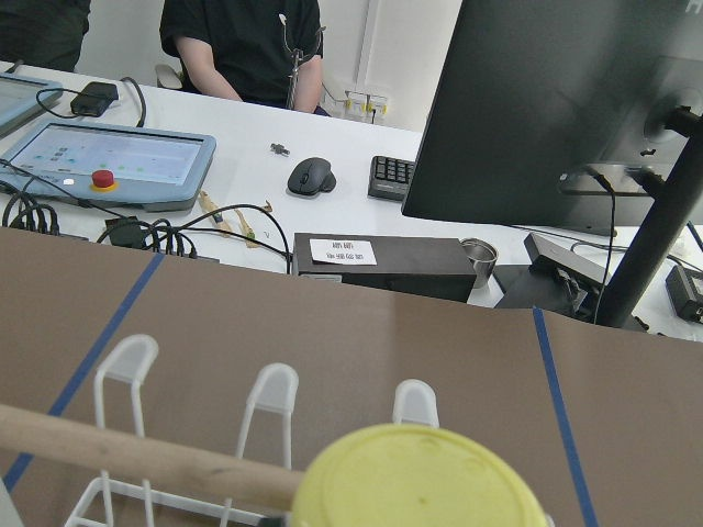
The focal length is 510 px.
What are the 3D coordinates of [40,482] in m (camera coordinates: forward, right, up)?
(0.330, -0.204, -0.144)

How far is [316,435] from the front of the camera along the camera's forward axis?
1.271ft

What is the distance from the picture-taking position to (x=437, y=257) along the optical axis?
65.9cm

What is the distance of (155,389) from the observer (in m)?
0.40

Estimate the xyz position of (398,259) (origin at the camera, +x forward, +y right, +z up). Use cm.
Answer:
(64.1, 5.7, 0.3)

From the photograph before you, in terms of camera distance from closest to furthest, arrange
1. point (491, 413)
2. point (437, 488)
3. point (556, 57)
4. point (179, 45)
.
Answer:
point (437, 488), point (491, 413), point (556, 57), point (179, 45)

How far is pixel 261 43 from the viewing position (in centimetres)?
159.1

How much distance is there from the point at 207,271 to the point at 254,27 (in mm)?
1303

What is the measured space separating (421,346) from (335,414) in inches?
4.50

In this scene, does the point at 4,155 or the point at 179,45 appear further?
the point at 179,45

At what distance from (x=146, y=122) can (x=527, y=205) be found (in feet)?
2.44

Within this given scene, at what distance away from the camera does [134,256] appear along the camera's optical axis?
20.40 inches

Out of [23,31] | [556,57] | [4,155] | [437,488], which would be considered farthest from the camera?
[23,31]

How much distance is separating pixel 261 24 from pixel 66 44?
55.8 cm

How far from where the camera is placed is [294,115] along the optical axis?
1109 mm

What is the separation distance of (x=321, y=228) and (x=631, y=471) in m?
0.52

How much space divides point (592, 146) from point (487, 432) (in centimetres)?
34.1

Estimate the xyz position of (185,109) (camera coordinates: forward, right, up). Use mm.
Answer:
(1058, -349, 318)

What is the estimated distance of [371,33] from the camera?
217.4 centimetres

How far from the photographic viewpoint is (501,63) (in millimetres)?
479

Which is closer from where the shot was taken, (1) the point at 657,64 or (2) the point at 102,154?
(1) the point at 657,64

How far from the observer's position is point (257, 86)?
1.61 metres

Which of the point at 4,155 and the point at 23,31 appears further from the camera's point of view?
the point at 23,31
